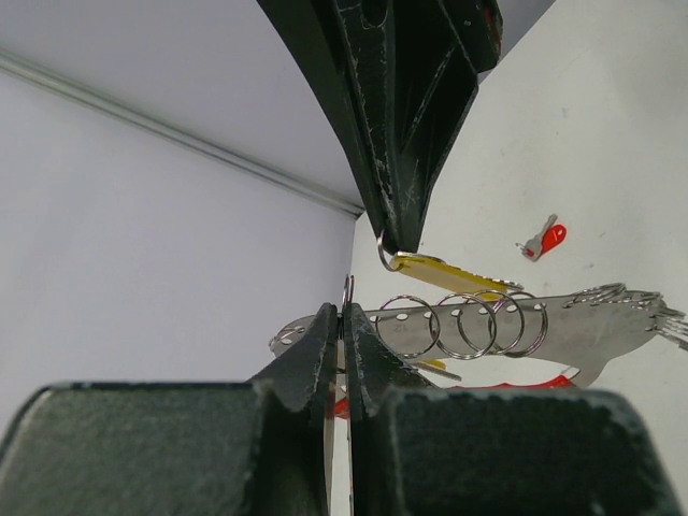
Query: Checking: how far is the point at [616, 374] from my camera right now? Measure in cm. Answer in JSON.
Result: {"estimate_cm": 32.8}
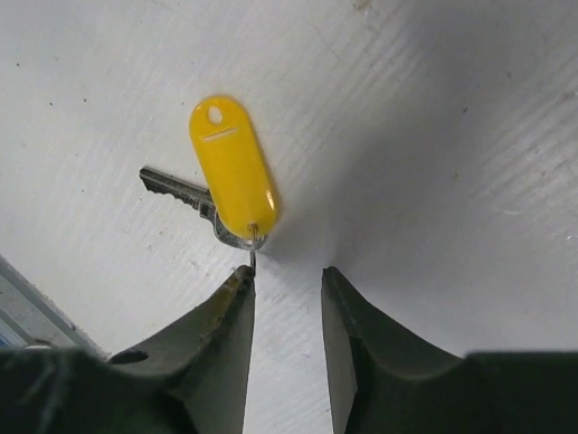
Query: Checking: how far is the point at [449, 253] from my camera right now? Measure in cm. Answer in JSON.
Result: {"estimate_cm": 13.4}
